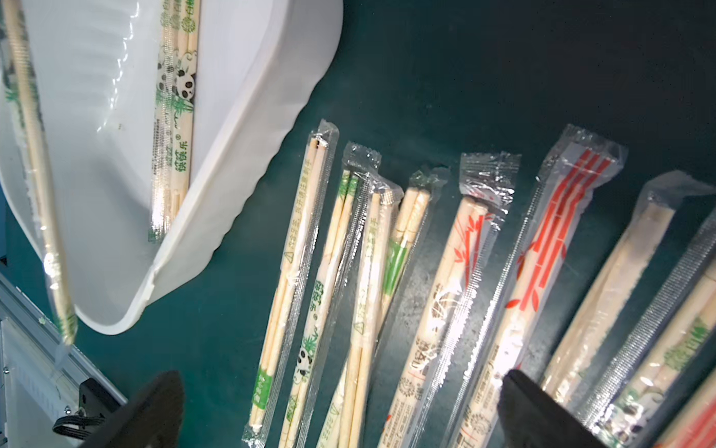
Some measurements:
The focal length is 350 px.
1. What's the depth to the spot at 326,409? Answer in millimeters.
roughly 220 millimeters
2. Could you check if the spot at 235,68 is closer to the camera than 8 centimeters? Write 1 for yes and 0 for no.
0
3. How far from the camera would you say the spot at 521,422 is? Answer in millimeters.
roughly 96 millimeters
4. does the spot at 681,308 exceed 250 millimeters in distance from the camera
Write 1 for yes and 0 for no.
0
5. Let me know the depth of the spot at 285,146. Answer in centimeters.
roughly 19.0 centimeters
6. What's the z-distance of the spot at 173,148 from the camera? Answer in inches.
roughly 8.7 inches
